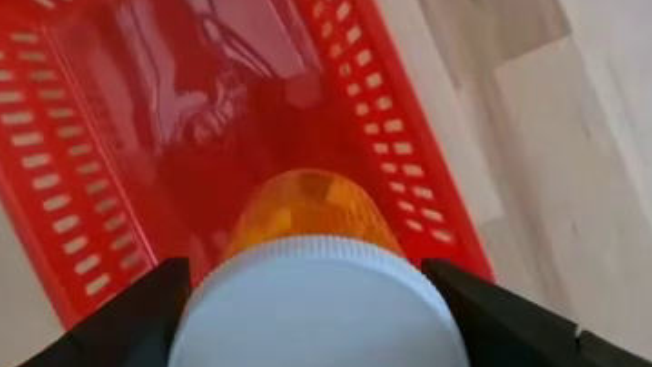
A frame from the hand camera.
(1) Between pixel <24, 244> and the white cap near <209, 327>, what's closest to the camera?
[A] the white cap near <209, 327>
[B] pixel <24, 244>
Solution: A
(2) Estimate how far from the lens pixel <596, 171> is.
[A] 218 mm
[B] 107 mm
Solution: A
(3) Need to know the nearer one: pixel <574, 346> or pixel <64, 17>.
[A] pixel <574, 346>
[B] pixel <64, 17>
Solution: A
